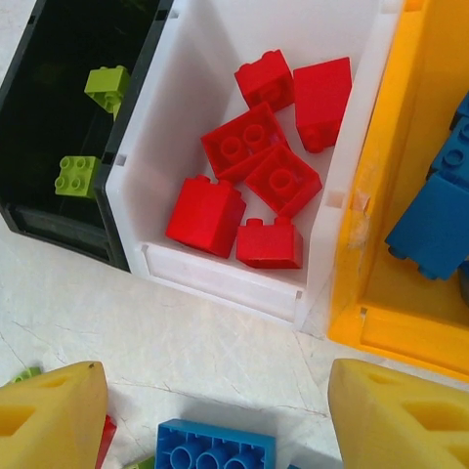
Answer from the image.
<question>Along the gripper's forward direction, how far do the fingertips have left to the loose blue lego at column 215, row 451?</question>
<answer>64 millimeters.</answer>
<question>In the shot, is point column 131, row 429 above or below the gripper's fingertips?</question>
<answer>Point column 131, row 429 appears below the gripper's fingertips in the shot.</answer>
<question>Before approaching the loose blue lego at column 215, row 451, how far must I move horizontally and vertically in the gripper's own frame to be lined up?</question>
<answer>Right 1 millimeter / down 120 millimeters.</answer>
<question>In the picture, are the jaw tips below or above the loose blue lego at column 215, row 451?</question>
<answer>The jaw tips appear above the loose blue lego at column 215, row 451 in the picture.</answer>
